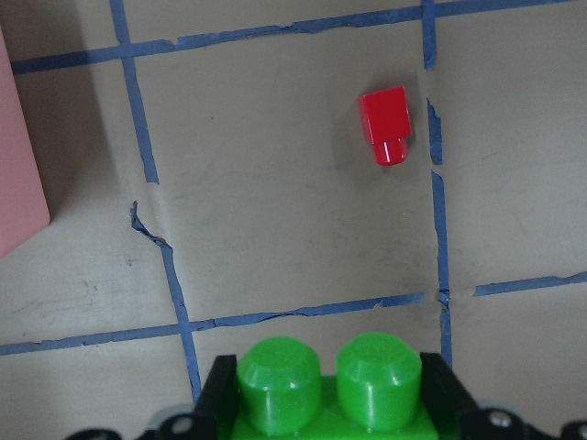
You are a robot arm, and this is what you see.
Q1. How far away from the viewer does point 227,338 sit? No need to be exact. Reply in plain English.
A1. Roughly 0.39 m.

Q2. Estimate depth: point 160,312. No need to be exact. Reply in plain English.
A2. 0.38 m from the camera.

Q3. Need depth of point 355,91 from the camera. No need to be exact. Reply in plain English.
A3. About 0.34 m from the camera.

Q4. Depth estimate for point 512,148, please. No need to be exact. Reply in plain English.
A4. It's about 0.35 m away.

Q5. How far away from the viewer does point 343,143 sit? No need to be exact. Reply in plain English.
A5. About 0.35 m.

